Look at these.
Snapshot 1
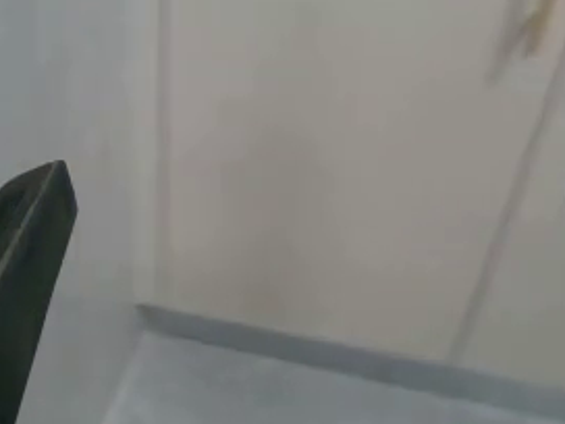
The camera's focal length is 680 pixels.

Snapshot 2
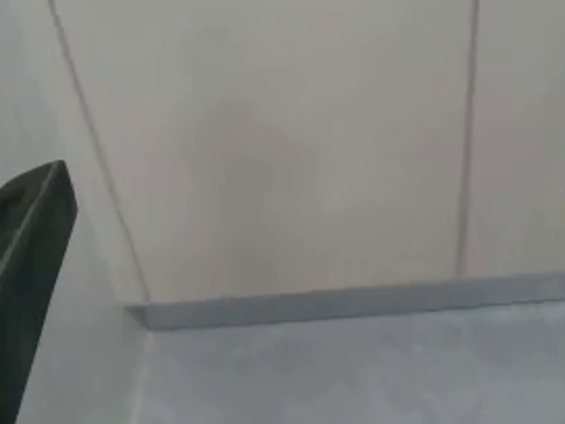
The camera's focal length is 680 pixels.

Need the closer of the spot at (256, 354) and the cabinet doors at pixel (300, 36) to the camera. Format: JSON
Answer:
{"value": "cabinet doors at pixel (300, 36)"}
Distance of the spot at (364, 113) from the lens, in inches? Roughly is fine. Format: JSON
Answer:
{"value_in": 28}
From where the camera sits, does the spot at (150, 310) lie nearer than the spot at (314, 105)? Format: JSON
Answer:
{"value": false}
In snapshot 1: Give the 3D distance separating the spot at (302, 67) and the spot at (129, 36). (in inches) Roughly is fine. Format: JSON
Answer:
{"value_in": 7}
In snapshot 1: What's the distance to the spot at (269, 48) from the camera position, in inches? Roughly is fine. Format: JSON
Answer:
{"value_in": 27}
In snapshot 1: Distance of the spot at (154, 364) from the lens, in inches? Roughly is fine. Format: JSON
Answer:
{"value_in": 38}
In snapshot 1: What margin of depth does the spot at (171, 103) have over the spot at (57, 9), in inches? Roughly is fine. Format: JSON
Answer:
{"value_in": 7}
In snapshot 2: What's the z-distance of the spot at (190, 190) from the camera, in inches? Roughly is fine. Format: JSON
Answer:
{"value_in": 30}
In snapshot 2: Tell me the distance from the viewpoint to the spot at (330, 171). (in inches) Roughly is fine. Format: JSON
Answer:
{"value_in": 29}
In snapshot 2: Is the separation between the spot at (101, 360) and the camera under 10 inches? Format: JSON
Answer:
{"value": false}
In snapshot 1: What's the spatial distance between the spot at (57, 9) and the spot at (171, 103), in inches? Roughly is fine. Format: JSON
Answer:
{"value_in": 8}
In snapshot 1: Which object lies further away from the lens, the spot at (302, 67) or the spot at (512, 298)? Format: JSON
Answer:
{"value": "spot at (512, 298)"}
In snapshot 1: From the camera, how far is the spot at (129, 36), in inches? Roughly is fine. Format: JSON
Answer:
{"value_in": 27}
